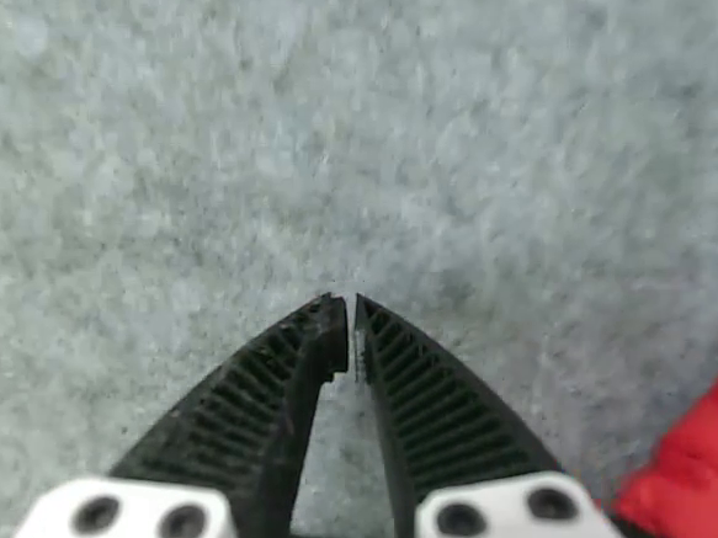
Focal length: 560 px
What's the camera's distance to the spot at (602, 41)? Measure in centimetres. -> 15.4 cm
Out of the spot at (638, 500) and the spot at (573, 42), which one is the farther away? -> the spot at (573, 42)
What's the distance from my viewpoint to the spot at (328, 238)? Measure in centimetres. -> 14.6 cm
